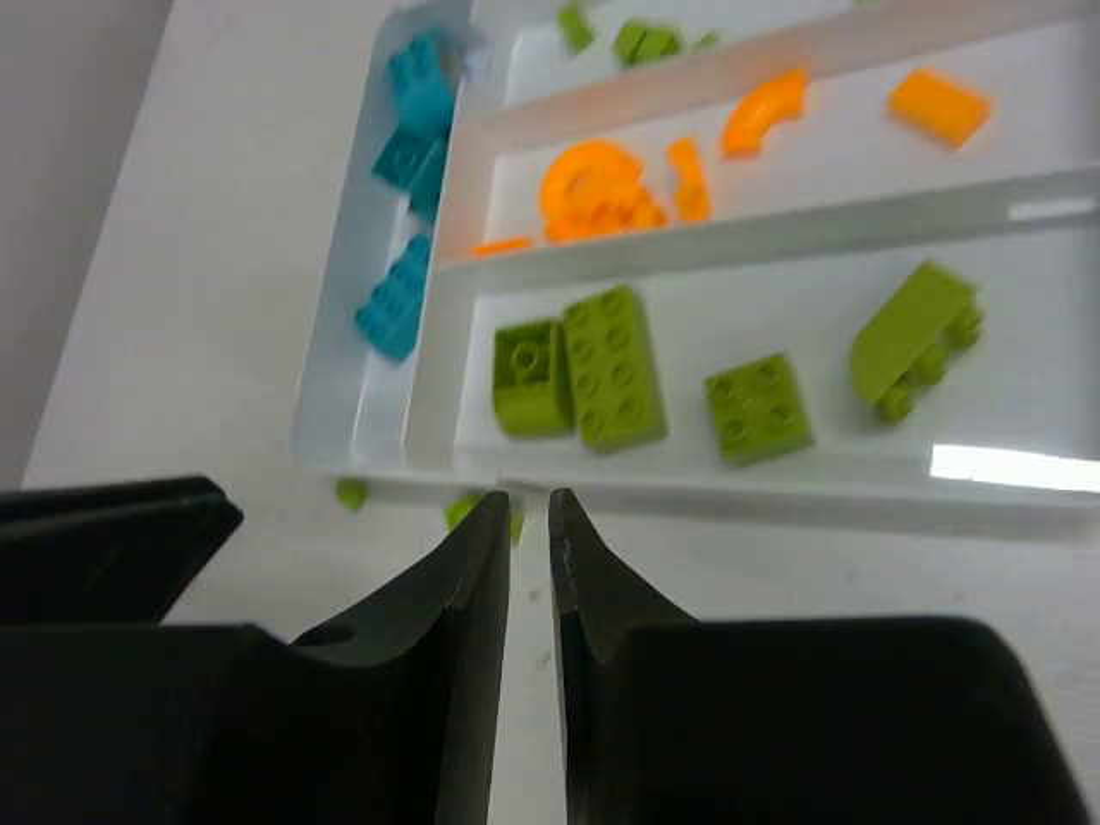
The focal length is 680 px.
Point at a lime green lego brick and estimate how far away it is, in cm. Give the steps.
Position in the image: (609, 353)
Edges: (597, 296), (627, 446)
Apparent size = sqrt((627 - 597)^2 + (446 - 296)^2) = 153 px
Actual size ≈ 6.3 cm
Distance = focal length * actual size / apparent size = 680 * 6.3 / 153 = 28.0 cm
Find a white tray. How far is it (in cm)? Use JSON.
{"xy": [831, 219], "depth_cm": 24.3}
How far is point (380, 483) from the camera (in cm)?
35.7
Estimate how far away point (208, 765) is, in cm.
3.1
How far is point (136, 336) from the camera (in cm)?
52.8
